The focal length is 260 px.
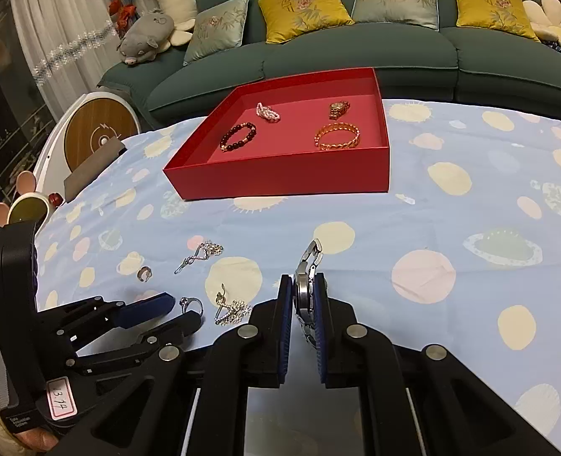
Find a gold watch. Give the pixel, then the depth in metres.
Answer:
[338,108], 0.327 metres

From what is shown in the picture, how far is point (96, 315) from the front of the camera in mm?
158

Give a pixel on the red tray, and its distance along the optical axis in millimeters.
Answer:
[276, 183], 247 millimeters

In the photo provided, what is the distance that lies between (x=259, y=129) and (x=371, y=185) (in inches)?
8.69

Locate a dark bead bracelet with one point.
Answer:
[239, 137]

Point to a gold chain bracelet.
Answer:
[337, 137]

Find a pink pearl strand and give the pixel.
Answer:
(268, 112)

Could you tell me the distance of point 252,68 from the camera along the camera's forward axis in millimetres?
859

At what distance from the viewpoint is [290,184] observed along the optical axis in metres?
0.244

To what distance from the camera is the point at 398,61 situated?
2.107 feet

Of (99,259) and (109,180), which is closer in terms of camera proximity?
(99,259)

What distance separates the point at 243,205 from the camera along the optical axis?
268 millimetres

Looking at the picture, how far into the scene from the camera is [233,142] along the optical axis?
0.366 m

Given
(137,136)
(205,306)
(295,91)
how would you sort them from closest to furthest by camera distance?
(205,306), (295,91), (137,136)

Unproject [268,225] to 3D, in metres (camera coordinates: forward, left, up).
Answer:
(0.240, 0.012, 0.002)

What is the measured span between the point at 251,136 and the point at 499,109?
38.9 centimetres

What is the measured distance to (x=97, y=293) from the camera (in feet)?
0.819

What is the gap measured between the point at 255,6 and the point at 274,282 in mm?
1516

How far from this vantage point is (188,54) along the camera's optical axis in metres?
1.197

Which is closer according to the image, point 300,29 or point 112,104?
point 300,29

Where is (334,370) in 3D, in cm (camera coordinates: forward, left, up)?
(6.6, -1.5, -4.2)

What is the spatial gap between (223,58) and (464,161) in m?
1.140
